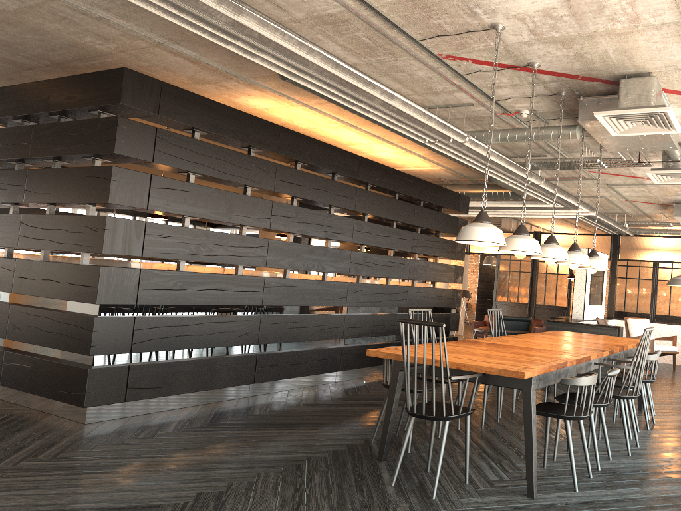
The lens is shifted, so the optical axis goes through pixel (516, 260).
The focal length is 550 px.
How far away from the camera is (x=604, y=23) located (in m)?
3.75

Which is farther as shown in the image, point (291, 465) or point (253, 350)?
point (253, 350)

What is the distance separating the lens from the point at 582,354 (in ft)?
14.4

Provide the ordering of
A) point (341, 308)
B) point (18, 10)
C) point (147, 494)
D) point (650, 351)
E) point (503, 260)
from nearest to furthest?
1. point (147, 494)
2. point (18, 10)
3. point (341, 308)
4. point (650, 351)
5. point (503, 260)

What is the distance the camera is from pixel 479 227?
144 inches

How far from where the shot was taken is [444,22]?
3916mm

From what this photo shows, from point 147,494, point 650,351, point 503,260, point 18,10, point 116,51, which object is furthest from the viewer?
point 503,260

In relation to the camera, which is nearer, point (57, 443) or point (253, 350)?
point (57, 443)

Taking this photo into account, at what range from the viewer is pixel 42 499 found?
2.85m

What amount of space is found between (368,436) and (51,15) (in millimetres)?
4102

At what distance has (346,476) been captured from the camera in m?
3.51

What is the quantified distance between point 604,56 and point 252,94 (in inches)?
149

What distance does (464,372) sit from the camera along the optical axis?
3.62 m

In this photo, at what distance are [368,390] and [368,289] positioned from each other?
4.42ft

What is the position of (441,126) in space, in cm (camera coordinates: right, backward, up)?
(-70, -515, 125)

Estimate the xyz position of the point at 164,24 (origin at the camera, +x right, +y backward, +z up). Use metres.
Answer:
(-2.73, -4.28, 1.83)

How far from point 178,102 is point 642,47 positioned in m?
3.82

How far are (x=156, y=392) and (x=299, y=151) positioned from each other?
2.68 m

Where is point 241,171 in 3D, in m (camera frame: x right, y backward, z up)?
(-2.61, -5.24, 0.85)

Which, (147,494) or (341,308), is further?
(341,308)

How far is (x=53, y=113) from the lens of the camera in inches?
185

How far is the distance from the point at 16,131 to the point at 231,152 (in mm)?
1771

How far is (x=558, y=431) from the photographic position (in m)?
4.17
